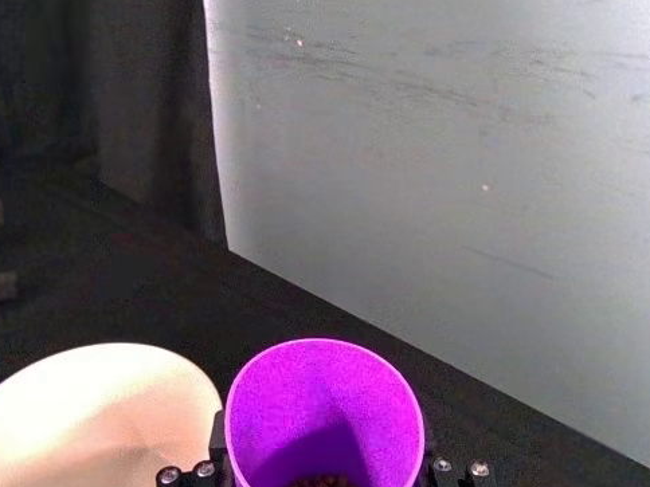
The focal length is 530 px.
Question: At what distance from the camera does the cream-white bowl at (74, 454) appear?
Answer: Around 12.4 in.

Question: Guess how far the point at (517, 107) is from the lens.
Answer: Around 25.1 in.

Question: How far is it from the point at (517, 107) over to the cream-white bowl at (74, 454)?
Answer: Just about 22.8 in.

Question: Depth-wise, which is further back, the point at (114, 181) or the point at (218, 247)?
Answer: I'd go with the point at (114, 181).

